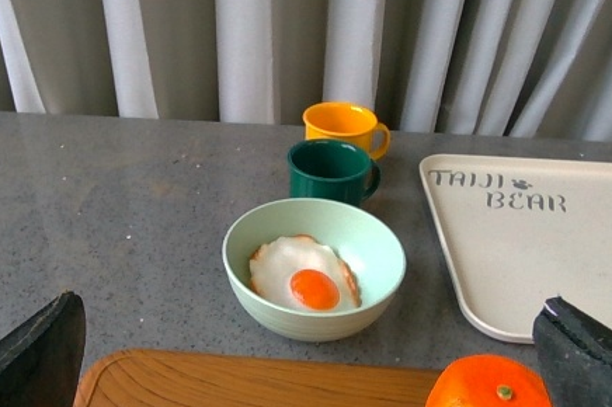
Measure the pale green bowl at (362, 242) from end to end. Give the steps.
Actual size ≈ 12.2 cm
Opposite edges: (226, 270), (404, 270)
Apparent size = 404 − 226 = 178 px
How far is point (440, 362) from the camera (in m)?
0.385
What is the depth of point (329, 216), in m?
0.453
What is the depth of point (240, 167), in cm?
60.9
